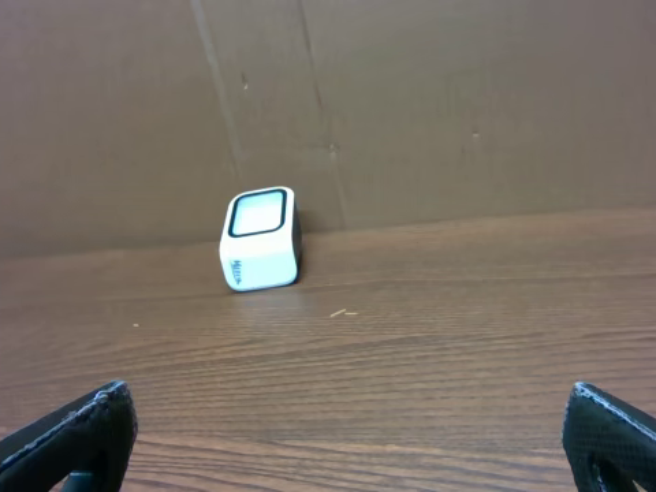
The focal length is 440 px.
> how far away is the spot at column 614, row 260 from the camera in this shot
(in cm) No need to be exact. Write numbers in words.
Forty-four centimetres
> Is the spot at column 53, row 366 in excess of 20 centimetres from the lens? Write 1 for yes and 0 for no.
1
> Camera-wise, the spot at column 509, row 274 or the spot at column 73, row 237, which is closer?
The spot at column 509, row 274
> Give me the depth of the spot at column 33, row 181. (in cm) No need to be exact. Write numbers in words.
Seventy-nine centimetres
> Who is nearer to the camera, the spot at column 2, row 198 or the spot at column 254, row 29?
The spot at column 254, row 29
